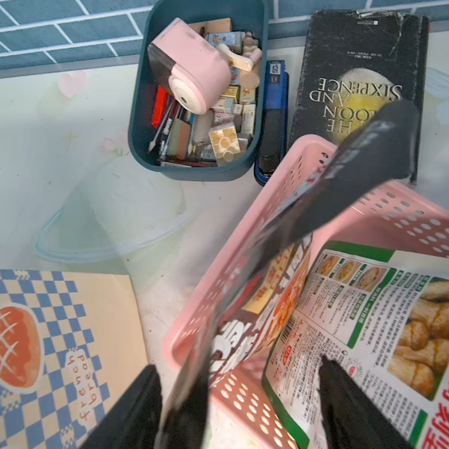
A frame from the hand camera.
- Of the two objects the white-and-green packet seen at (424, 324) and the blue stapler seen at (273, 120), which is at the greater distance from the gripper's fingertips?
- The blue stapler.
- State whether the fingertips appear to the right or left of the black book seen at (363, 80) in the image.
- Left.
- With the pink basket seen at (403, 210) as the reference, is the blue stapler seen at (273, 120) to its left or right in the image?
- Left.
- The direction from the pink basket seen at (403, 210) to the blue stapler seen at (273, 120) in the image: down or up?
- Up.
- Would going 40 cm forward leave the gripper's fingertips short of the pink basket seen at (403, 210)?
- No.
